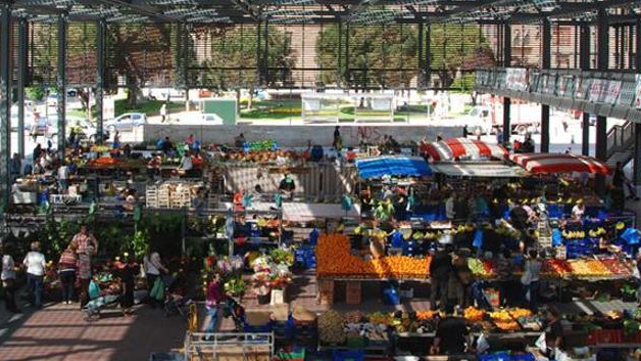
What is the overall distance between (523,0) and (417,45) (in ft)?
60.7

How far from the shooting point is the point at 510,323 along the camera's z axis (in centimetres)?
1378

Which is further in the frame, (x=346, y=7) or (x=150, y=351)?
(x=346, y=7)

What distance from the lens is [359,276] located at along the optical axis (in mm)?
17765

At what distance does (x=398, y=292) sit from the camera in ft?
58.8

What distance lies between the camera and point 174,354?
1284cm

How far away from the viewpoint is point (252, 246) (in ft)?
67.2

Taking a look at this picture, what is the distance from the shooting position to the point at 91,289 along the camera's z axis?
55.7 ft

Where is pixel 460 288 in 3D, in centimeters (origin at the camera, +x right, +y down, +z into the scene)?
(221, 170, 1651)

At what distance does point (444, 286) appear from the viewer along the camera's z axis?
16.7 m

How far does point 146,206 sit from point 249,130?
21048mm

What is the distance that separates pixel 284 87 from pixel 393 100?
16977 mm

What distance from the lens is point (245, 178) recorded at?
29.6m

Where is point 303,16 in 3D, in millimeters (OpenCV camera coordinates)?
(-660, -6405, 41237)

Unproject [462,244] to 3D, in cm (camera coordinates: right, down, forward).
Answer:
(270, 122, 1987)

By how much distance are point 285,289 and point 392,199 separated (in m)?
6.90

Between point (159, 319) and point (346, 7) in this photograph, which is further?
point (346, 7)

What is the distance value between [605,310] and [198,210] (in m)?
8.43

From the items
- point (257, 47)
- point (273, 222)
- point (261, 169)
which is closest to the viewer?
point (273, 222)

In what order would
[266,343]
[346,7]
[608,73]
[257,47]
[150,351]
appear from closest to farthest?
1. [266,343]
2. [150,351]
3. [608,73]
4. [346,7]
5. [257,47]

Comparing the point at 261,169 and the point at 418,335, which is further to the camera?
the point at 261,169

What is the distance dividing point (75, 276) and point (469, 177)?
12.6 m

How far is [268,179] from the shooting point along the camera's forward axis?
29637 mm
